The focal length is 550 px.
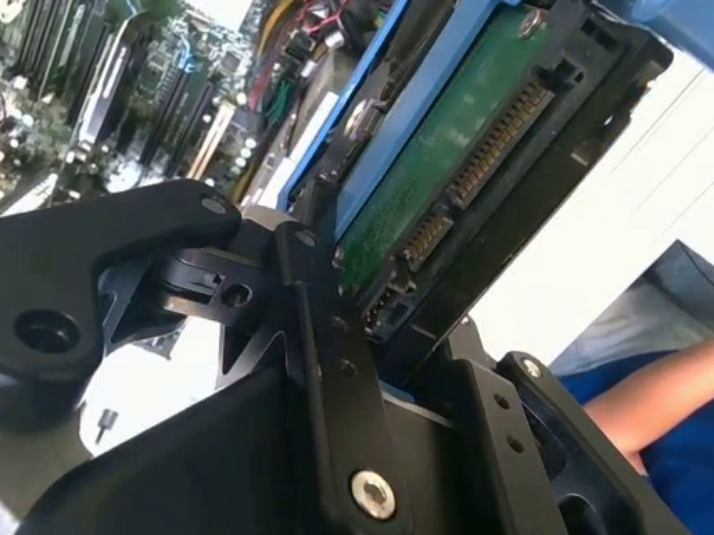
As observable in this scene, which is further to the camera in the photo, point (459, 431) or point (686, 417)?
point (686, 417)

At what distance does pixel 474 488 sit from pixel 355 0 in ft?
1.066

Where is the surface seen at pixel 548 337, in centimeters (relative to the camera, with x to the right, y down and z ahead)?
(20.5, 7.5, 59.9)

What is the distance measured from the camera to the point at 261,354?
0.099 m

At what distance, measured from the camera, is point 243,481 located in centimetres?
6.9

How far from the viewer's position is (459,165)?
4.01 inches

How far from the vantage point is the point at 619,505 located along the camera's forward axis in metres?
0.097

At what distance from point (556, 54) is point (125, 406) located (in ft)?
2.067

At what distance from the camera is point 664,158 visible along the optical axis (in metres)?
0.493

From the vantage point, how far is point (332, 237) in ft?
0.431

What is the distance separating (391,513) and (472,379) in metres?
0.041

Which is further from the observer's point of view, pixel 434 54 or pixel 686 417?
pixel 686 417

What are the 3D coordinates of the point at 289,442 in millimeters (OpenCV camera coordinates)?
(-9, 24, 76)

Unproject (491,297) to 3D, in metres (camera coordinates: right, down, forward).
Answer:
(0.136, 0.030, 0.566)

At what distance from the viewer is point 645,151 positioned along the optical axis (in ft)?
1.601

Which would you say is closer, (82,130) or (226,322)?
(226,322)

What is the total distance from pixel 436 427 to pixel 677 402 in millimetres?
849

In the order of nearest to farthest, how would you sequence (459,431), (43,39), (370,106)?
1. (459,431)
2. (370,106)
3. (43,39)

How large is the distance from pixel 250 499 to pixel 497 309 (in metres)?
0.533

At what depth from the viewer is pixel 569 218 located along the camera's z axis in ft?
1.711

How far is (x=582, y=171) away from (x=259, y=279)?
0.206 ft

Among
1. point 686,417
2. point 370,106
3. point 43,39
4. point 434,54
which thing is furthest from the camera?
point 686,417

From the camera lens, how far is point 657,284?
38.02 inches
